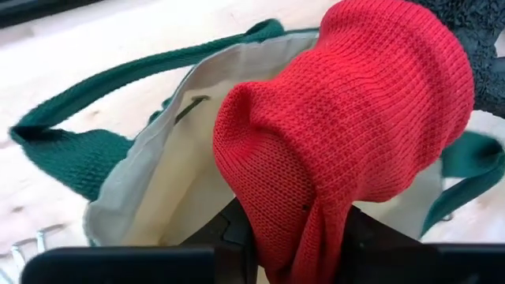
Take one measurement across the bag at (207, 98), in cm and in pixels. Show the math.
Actual size ≈ 12.3 cm
Endpoints: (82, 195), (297, 29)
Size in the image = sqrt((297 - 82)^2 + (195 - 29)^2) = 272 px
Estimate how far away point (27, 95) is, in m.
0.233
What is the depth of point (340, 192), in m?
0.067
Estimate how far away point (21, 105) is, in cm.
22.9
